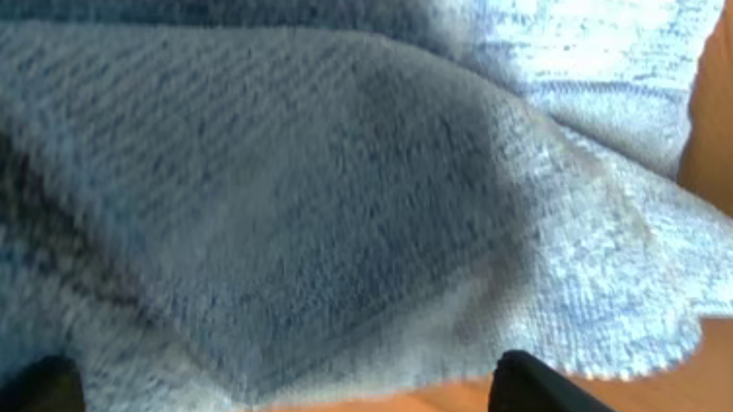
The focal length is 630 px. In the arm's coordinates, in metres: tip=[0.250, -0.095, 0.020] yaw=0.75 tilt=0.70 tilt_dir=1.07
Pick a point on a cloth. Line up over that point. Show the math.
Cloth: at (181, 96)
Where the gripper would land: (240, 364)
Error right in the picture ~ -0.004 m
Error up in the picture ~ 0.042 m
Picture right, in the arm's axes = (cos(yaw), sin(yaw)) = (cos(0.75), sin(0.75)) = (0.732, 0.682)
Picture up, in the arm's axes = (-sin(yaw), cos(yaw)) = (-0.682, 0.732)
Move = error right * picture right + error up * picture up = -0.004 * (0.732, 0.682) + 0.042 * (-0.682, 0.732) = (-0.032, 0.028) m
Goal = tip + move = (0.250, -0.095) + (-0.032, 0.028) = (0.218, -0.067) m
Distance to move = sqrt((-0.032)**2 + 0.028**2) = 0.043 m
Lined up already (within 0.02 m)? 0.043 >= 0.02, so no
